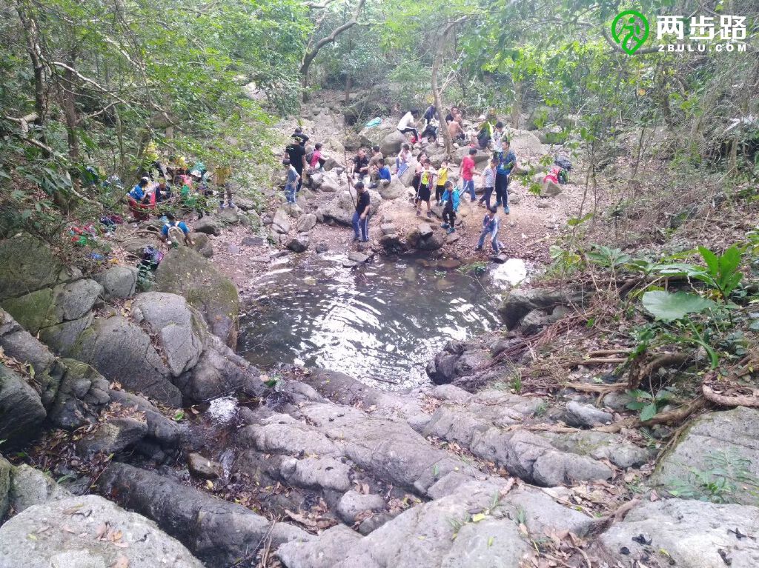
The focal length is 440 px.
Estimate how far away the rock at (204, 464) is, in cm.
477.0
